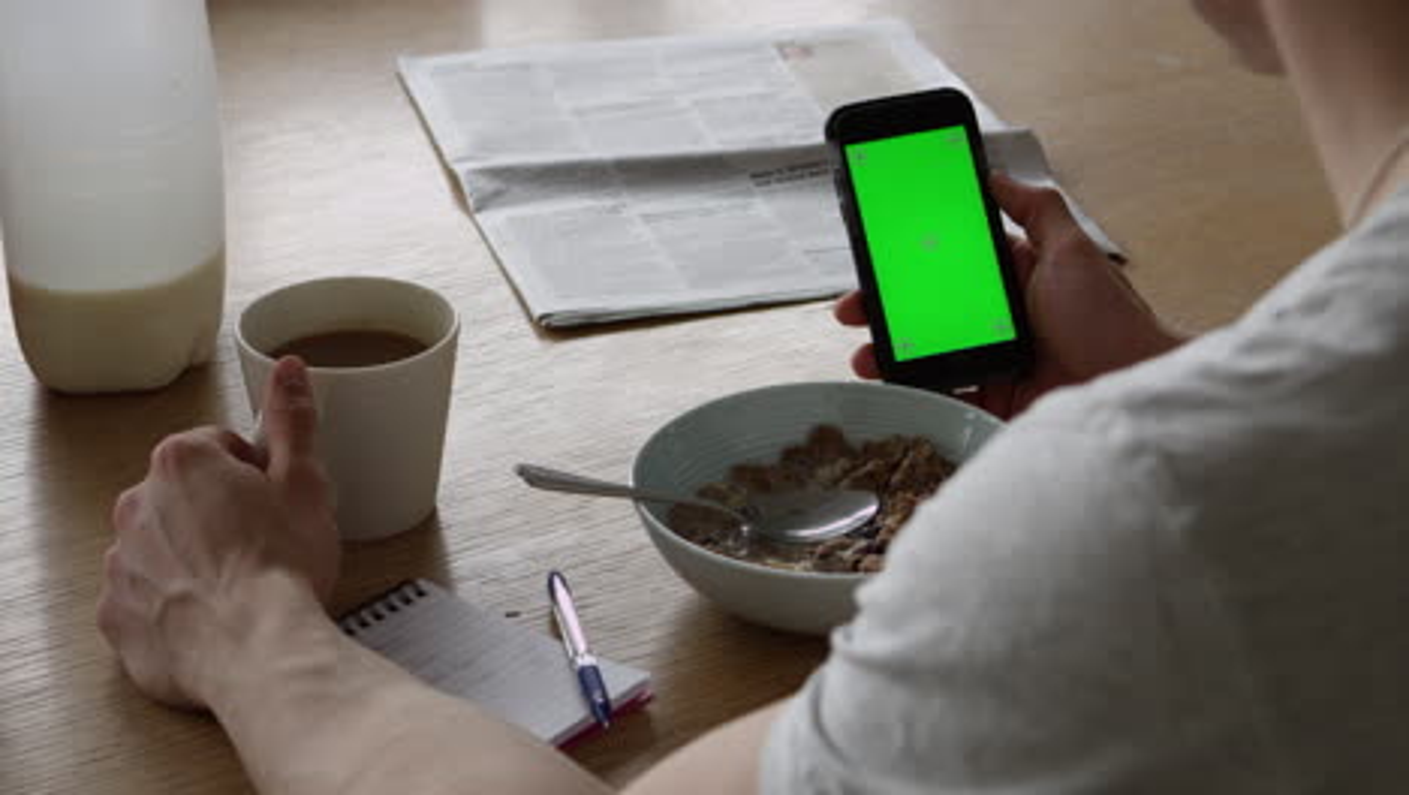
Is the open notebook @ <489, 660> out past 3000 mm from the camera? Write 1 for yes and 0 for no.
0

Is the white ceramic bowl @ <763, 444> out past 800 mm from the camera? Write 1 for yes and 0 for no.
1

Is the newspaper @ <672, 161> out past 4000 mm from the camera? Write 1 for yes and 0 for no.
0

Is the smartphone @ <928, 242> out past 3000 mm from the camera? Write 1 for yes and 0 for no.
0

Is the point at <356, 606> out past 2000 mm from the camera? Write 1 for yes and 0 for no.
0

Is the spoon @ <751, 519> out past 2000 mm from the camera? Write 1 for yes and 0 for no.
0

